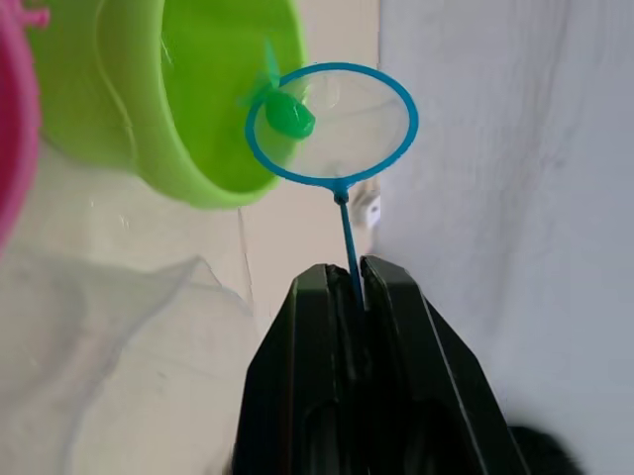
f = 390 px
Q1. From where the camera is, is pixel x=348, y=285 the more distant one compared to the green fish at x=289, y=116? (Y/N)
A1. N

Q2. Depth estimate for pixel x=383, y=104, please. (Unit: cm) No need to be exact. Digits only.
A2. 18

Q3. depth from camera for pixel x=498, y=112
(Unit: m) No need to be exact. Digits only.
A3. 0.56

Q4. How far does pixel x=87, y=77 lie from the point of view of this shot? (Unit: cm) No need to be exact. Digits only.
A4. 14

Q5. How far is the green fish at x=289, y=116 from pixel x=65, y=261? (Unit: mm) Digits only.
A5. 146

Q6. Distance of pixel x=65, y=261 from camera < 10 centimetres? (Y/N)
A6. N

